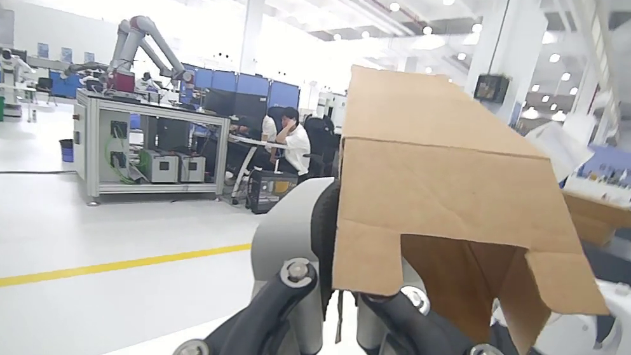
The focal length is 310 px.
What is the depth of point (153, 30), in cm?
272.9
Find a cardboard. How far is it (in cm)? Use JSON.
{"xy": [595, 218], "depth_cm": 95.2}
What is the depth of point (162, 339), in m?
0.535
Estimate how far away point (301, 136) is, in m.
3.527
